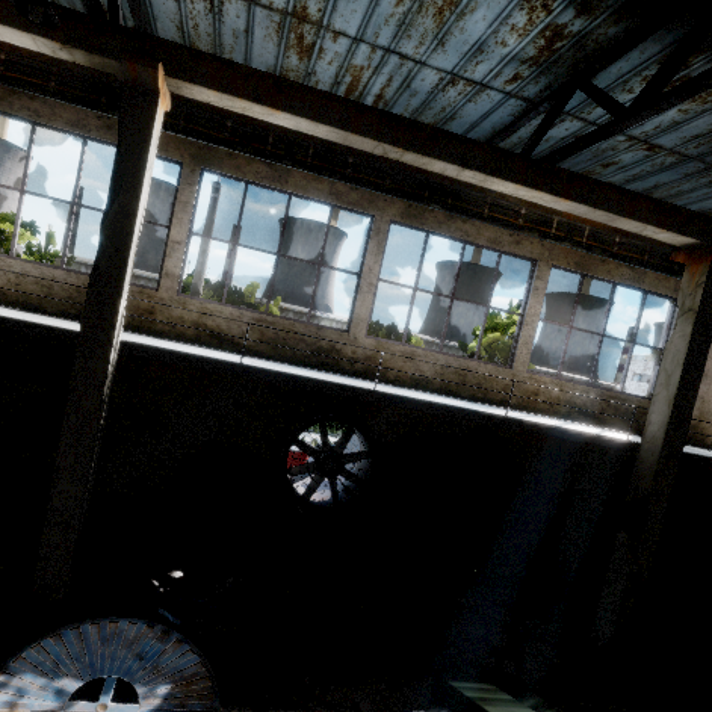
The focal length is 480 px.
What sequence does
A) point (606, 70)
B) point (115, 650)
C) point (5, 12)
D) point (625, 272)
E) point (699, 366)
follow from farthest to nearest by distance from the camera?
point (625, 272) → point (699, 366) → point (606, 70) → point (5, 12) → point (115, 650)

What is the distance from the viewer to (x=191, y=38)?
8722mm

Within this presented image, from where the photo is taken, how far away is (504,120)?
9.65 metres

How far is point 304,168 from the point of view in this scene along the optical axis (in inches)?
399

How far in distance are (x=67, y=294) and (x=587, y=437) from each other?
1049 centimetres

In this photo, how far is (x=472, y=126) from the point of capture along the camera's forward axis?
33.0 ft

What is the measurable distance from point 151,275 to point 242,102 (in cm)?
4829

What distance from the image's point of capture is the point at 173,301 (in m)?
9.69

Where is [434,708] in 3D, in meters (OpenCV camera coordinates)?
(1.04, 4.80, 6.53)

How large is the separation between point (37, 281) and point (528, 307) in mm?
10609

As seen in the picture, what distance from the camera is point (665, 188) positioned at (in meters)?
11.3

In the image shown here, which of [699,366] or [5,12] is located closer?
[5,12]

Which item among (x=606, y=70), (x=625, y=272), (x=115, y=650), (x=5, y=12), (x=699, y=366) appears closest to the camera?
(x=115, y=650)

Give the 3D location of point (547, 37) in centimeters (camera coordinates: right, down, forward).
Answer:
(269, -454, 730)

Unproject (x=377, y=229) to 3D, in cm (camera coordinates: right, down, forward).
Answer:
(40, -276, 1072)

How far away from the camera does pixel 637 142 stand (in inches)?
380

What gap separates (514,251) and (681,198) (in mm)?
3816

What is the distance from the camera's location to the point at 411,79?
8841 millimetres

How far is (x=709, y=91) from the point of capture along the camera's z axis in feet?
25.9

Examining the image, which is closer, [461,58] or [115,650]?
[115,650]

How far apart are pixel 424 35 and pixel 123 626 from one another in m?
9.00

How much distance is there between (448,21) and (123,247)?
5701 millimetres
